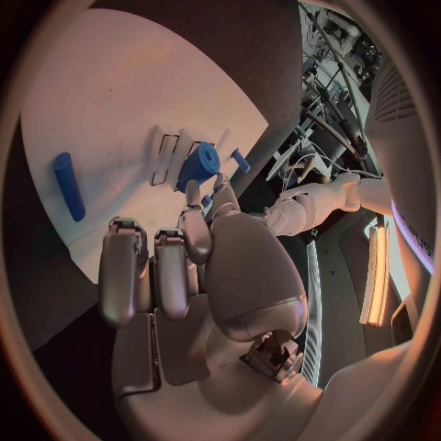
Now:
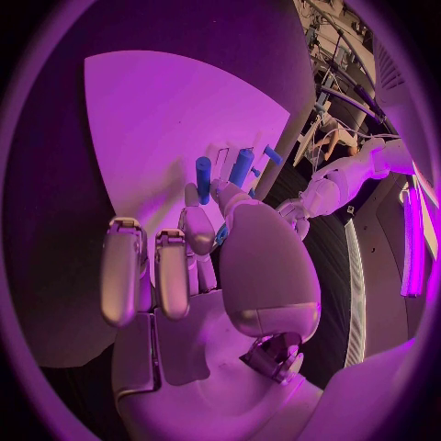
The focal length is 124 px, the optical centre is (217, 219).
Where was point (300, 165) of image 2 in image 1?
[273, 182]
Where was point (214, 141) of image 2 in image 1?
[163, 124]
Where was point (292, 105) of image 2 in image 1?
[273, 116]
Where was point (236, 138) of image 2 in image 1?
[195, 128]
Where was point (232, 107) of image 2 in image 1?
[192, 87]
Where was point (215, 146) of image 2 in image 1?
[161, 129]
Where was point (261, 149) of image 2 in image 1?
[228, 150]
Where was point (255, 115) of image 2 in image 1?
[224, 109]
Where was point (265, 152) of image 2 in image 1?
[234, 156]
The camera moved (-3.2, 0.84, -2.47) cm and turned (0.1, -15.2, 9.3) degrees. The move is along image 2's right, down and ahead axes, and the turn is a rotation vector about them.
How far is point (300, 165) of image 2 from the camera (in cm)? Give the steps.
Same point in image 1: (273, 182)
Lens distortion: too large to triangulate
Depth ≈ 210.5 cm
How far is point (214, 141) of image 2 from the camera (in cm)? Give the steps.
Same point in image 1: (163, 124)
Lens distortion: too large to triangulate
Depth ≈ 13.4 cm
